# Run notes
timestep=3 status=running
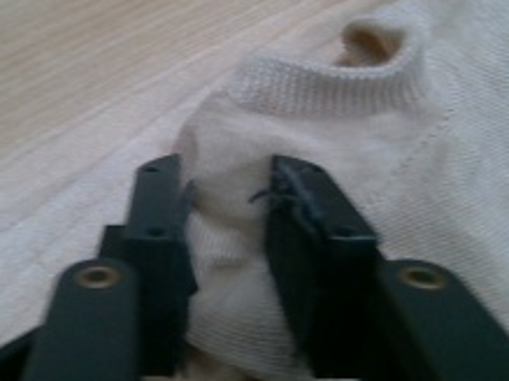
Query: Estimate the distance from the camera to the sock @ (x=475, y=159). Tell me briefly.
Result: The camera depth at the sock @ (x=475, y=159) is 4.3 in.
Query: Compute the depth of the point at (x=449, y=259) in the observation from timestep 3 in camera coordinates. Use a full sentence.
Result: The distance from the camera to the point at (x=449, y=259) in the observation from timestep 3 is 4.1 in.
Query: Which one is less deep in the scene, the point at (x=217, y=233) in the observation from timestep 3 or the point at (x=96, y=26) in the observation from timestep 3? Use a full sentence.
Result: Between the point at (x=217, y=233) in the observation from timestep 3 and the point at (x=96, y=26) in the observation from timestep 3, the lens is nearest to the point at (x=217, y=233) in the observation from timestep 3.
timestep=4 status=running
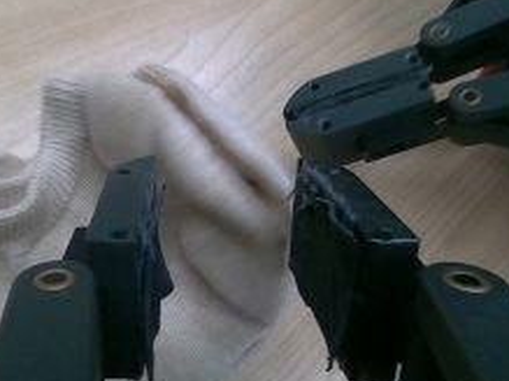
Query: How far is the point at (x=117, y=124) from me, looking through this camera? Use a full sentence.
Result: From the look of it, the point at (x=117, y=124) is 5.1 in from the camera.
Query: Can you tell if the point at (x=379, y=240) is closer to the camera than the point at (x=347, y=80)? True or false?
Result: true
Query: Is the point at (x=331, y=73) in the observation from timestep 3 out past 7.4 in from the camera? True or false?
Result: false
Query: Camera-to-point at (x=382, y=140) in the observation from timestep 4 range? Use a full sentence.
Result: The point at (x=382, y=140) in the observation from timestep 4 sits 5.9 in from the camera.
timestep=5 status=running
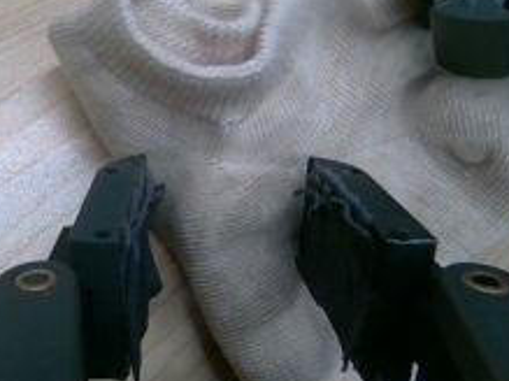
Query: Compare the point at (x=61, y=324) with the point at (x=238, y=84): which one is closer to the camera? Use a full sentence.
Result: In the depth comparison of the point at (x=61, y=324) and the point at (x=238, y=84), the closer one is the point at (x=61, y=324).
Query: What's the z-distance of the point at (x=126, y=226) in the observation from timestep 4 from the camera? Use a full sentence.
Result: The z-distance from the camera to the point at (x=126, y=226) in the observation from timestep 4 is 3.0 in.
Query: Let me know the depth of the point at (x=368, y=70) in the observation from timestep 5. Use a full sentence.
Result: The camera depth at the point at (x=368, y=70) in the observation from timestep 5 is 4.4 in.
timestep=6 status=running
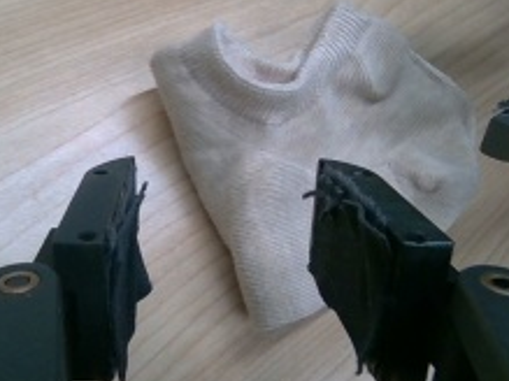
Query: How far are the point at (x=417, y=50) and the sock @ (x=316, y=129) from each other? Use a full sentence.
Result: The distance from the point at (x=417, y=50) to the sock @ (x=316, y=129) is 3.6 in.
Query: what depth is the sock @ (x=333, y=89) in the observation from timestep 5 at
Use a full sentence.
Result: In camera coordinates, the sock @ (x=333, y=89) in the observation from timestep 5 has a depth of 4.2 in.
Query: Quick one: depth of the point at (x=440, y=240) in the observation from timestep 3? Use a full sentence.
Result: From the look of it, the point at (x=440, y=240) in the observation from timestep 3 is 4.1 in from the camera.
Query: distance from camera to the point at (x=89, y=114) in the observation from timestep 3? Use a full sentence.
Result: Along the camera's viewing axis, the point at (x=89, y=114) in the observation from timestep 3 is 4.5 in out.
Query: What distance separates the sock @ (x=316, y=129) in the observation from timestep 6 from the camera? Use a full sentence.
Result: The z-distance from the camera to the sock @ (x=316, y=129) in the observation from timestep 6 is 6.4 in.
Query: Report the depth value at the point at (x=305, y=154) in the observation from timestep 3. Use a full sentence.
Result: The distance between the lens and the point at (x=305, y=154) in the observation from timestep 3 is 4.1 in.
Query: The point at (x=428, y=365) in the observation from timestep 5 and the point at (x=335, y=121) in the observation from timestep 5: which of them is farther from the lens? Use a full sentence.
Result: When the point at (x=428, y=365) in the observation from timestep 5 and the point at (x=335, y=121) in the observation from timestep 5 are compared by camera distance, the farther is the point at (x=335, y=121) in the observation from timestep 5.
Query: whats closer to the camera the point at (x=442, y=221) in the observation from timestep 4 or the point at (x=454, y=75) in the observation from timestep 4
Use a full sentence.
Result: Depth-wise, of the point at (x=442, y=221) in the observation from timestep 4 and the point at (x=454, y=75) in the observation from timestep 4, the nearer is the point at (x=454, y=75) in the observation from timestep 4.
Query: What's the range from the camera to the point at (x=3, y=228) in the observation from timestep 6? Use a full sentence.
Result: The image puts the point at (x=3, y=228) in the observation from timestep 6 at a depth of 5.2 in.
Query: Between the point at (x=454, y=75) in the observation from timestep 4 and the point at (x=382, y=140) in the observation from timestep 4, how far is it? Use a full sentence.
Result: distance from the point at (x=382, y=140) in the observation from timestep 4 to the point at (x=454, y=75) in the observation from timestep 4 is roughly 1.2 in
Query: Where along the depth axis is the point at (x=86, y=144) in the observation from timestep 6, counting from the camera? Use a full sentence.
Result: The range from the camera to the point at (x=86, y=144) in the observation from timestep 6 is 5.9 in.
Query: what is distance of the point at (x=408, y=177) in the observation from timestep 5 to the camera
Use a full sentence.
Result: The z-distance from the camera to the point at (x=408, y=177) in the observation from timestep 5 is 4.3 in.
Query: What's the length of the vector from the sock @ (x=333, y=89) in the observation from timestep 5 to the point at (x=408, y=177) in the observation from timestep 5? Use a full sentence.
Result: A straight line from the sock @ (x=333, y=89) in the observation from timestep 5 to the point at (x=408, y=177) in the observation from timestep 5 would be 0.9 in long.
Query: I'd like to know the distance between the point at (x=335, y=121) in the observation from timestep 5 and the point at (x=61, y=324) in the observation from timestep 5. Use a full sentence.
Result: The vector from the point at (x=335, y=121) in the observation from timestep 5 to the point at (x=61, y=324) in the observation from timestep 5 has a length of 2.7 in.
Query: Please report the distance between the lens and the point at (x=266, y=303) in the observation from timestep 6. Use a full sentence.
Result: The distance from the camera to the point at (x=266, y=303) in the observation from timestep 6 is 5.7 in.
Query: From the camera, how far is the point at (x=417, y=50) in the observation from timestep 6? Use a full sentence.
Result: The point at (x=417, y=50) in the observation from timestep 6 sits 9.0 in from the camera.
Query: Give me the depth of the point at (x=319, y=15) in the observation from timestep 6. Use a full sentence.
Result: Relative to the camera, the point at (x=319, y=15) in the observation from timestep 6 sits at a depth of 8.3 in.
